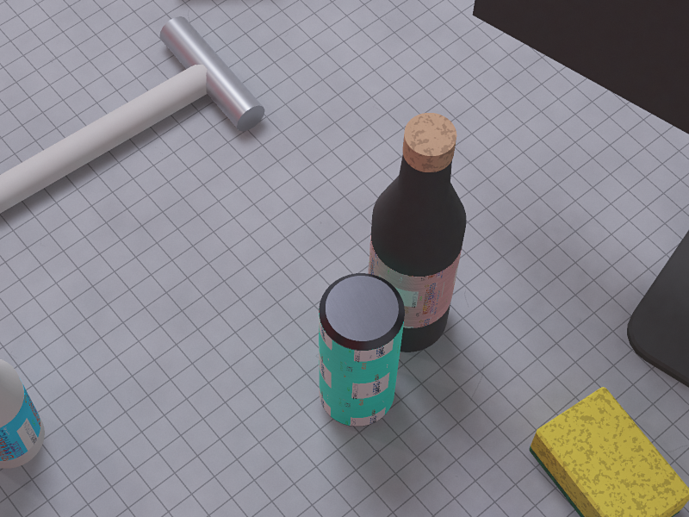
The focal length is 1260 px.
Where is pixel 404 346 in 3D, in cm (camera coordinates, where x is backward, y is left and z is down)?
(-89.7, -4.3, 6.3)

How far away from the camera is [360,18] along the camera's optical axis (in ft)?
3.455

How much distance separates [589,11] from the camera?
791mm

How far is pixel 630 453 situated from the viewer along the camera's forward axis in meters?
0.832

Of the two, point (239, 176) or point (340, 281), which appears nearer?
point (340, 281)

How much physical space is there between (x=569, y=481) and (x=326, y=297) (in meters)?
0.209

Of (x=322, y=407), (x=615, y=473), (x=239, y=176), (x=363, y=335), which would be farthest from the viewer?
(x=239, y=176)

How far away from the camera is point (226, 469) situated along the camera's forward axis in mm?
860

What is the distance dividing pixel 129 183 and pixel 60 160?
55mm

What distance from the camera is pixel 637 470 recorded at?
2.713 feet

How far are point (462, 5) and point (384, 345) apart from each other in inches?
15.95

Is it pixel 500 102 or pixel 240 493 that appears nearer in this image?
pixel 240 493

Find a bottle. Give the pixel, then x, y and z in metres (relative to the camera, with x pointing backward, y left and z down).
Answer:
[420, 230], at (-0.769, -0.047, -0.017)

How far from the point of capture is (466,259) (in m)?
0.942

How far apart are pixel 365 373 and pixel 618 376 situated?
0.693ft

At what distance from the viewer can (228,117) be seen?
0.986 meters

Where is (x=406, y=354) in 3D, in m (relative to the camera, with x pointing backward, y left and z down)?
(-0.904, -0.045, 0.069)

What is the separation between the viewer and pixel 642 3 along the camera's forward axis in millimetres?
757
